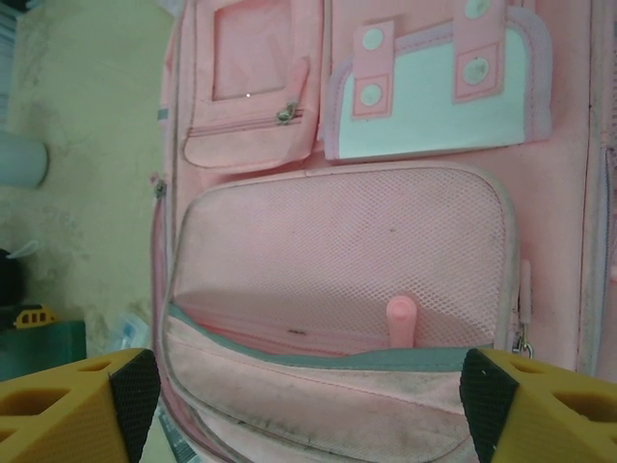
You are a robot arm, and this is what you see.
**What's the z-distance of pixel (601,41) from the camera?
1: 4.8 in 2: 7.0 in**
2

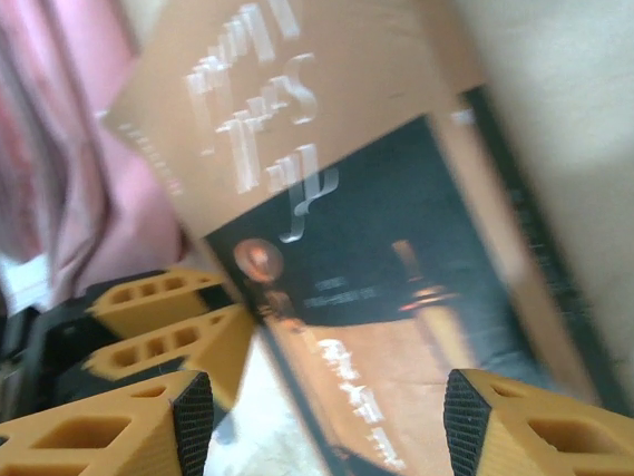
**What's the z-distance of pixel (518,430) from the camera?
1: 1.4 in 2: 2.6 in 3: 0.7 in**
2

